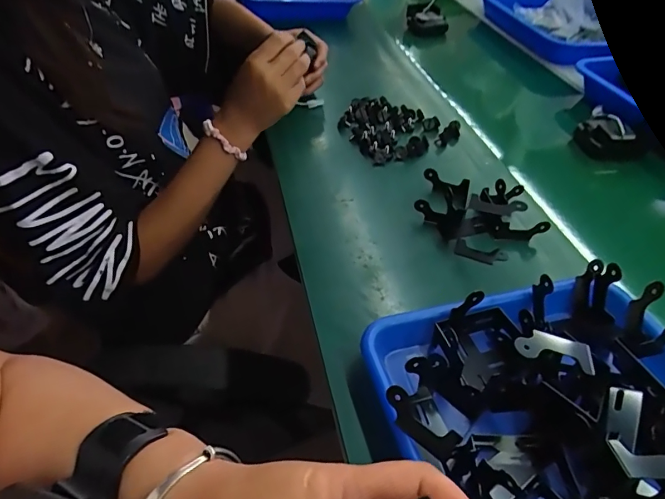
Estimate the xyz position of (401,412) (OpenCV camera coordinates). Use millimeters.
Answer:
(45, 106, 291)

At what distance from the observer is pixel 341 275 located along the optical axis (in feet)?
1.411

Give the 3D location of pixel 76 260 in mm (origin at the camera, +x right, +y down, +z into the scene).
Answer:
(-311, 14, 544)

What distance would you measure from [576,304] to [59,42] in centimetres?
65.8

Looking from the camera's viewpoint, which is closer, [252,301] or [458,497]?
[458,497]

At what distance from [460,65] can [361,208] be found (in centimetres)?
92.1

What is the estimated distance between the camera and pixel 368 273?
43.6 centimetres

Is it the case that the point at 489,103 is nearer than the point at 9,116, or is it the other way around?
the point at 9,116

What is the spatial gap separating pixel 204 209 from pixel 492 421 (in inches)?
17.11

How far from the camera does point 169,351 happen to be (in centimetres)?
55.5

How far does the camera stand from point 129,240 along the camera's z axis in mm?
566

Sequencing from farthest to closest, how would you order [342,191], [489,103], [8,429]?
[489,103]
[342,191]
[8,429]

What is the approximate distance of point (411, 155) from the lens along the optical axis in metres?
0.585

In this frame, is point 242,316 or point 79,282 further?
point 242,316

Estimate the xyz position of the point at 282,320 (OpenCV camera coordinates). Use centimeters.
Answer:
(-7.2, 10.2, 64.2)

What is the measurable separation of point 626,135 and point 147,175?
0.662m

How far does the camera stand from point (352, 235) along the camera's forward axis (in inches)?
18.37

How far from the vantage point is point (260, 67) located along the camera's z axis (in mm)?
512

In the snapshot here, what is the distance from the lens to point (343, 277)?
42.8 cm

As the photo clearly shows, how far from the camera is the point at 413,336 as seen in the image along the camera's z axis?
367 millimetres

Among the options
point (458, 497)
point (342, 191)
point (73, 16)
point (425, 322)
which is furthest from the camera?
point (73, 16)

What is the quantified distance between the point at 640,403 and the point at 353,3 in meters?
0.912

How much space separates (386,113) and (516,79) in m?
0.712
